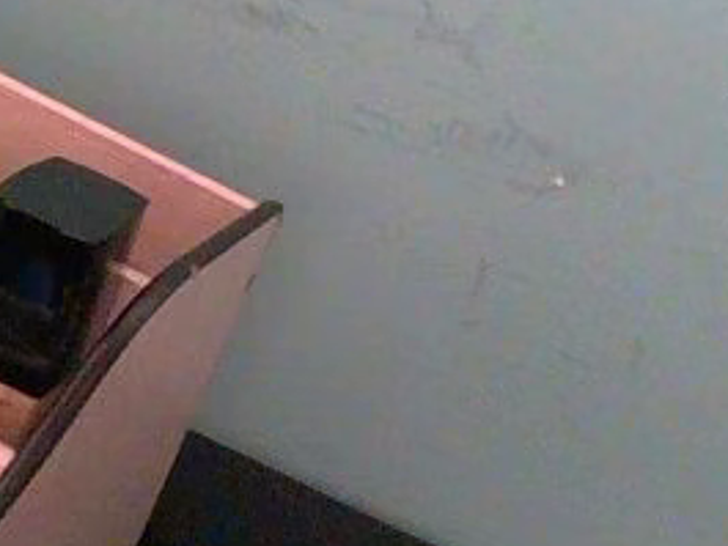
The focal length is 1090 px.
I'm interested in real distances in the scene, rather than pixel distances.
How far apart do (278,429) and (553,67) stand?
0.178 metres

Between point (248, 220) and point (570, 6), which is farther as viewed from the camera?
point (570, 6)

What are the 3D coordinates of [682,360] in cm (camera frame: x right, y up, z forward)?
(11.3, -3.2, 41.3)

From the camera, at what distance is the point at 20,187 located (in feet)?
0.725

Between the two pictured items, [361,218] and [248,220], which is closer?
[248,220]

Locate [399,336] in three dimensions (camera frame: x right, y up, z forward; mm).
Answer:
(13, -25, 424)

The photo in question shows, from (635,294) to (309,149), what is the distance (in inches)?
5.05

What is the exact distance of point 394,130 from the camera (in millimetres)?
397

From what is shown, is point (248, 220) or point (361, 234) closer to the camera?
point (248, 220)

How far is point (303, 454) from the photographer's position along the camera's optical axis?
449 millimetres

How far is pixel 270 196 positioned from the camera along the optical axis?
411 millimetres

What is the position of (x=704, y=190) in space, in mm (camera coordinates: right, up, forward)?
(114, 28, 391)

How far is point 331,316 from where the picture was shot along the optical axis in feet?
1.396

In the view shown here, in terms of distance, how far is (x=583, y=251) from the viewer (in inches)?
15.88

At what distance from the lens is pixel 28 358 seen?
0.738 ft

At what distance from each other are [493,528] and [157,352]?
9.48 inches

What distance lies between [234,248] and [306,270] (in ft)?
0.513

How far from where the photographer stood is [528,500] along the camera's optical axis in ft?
1.447

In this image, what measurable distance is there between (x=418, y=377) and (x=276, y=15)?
0.487 feet

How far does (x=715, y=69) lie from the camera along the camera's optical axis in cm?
37.7

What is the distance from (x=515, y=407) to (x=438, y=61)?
0.136 metres
